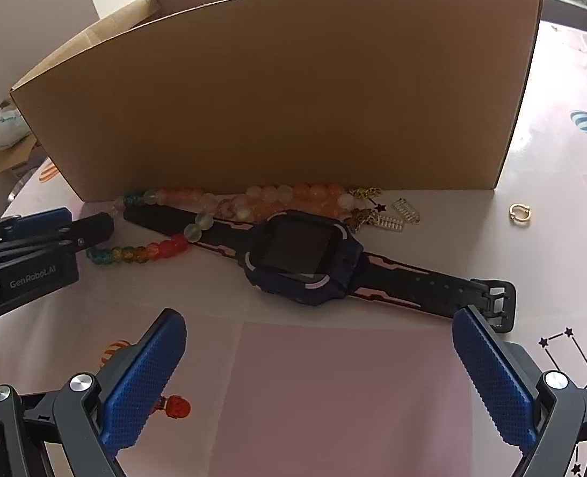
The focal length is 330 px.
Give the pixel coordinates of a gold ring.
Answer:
(519, 214)

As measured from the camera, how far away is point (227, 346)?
5.35 inches

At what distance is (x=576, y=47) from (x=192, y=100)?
46.4cm

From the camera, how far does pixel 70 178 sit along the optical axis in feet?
0.677

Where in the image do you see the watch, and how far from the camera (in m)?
[296,255], 0.142 m

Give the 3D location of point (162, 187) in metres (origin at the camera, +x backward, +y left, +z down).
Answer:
(-0.201, 0.085, -0.032)

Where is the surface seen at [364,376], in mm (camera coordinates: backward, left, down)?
(-117, -26, 53)

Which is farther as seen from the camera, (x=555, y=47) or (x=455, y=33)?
(x=555, y=47)

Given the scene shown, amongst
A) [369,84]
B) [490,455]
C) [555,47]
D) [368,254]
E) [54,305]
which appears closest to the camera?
[490,455]

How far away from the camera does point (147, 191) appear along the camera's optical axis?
0.666ft

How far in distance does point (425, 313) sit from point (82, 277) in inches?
7.68

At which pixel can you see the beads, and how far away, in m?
[151,251], 0.173 m

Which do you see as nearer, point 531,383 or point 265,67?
point 531,383

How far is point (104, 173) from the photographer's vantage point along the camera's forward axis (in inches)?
7.69

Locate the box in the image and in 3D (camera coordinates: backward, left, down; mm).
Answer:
(286, 94), at (-133, 4, -62)

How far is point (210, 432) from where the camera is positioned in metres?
0.114

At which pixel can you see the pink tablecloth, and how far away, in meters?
(340, 432), 0.106 meters

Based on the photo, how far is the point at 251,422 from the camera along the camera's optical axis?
11.4cm

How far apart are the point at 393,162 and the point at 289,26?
0.083 metres

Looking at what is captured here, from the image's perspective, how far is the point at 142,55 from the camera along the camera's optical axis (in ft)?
0.399

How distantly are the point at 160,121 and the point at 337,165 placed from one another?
95mm

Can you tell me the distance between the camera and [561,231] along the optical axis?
12.9 cm
